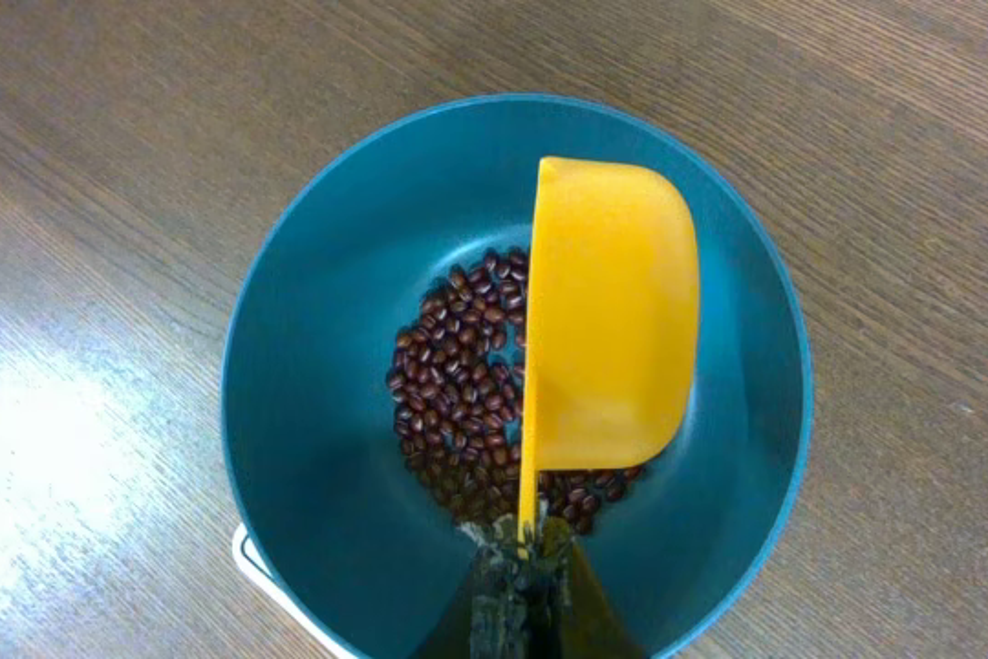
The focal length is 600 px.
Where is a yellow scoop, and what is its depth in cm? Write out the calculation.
Position in the image: (613, 248)
Opposite edges: (527, 347), (694, 354)
Span in pixels = √((694 − 527)² + (354 − 347)²) = 167 px
Physical span ≈ 3.2 cm
Depth = focal length × physical span ÷ span in pixels = 600 × 3.2 ÷ 167 = 11.5 cm
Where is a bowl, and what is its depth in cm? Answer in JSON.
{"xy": [419, 200], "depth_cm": 20.9}
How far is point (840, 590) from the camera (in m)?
0.234
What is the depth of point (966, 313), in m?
0.243
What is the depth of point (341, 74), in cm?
30.8
